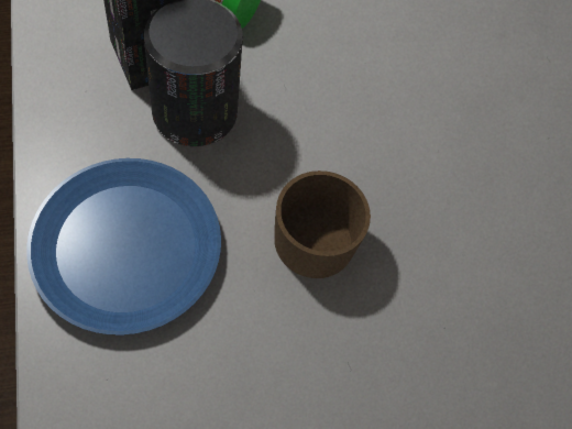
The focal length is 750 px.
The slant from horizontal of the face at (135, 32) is 90 deg.
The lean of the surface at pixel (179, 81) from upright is 0 deg.
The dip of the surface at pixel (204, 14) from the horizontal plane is 0 deg.
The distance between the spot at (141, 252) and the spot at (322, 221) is 0.147 meters.
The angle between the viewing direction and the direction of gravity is 27 deg.
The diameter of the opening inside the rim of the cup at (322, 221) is 0.064 meters.
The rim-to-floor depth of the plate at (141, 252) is 0.010 meters.
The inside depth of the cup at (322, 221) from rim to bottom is 0.049 meters.
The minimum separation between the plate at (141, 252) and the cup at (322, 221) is 0.042 meters.
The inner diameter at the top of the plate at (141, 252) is 0.142 meters.
